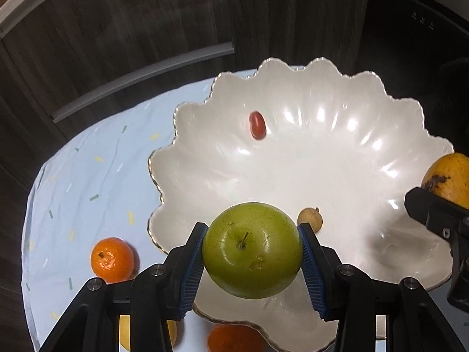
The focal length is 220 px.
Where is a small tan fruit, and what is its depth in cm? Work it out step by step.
Pixel: (310, 215)
Endpoints: (299, 212), (322, 223)
Span in pixels = sqrt((322 - 299)^2 + (223 - 212)^2) = 25 px
Real span: about 2.2 cm
Distance from the camera = focal length * real span / span in pixels = 220 * 2.2 / 25 = 19.4 cm
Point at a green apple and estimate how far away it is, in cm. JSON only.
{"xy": [251, 246], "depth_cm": 8.8}
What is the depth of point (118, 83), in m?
0.492
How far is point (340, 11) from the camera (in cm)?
50.7
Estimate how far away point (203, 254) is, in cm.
9.4
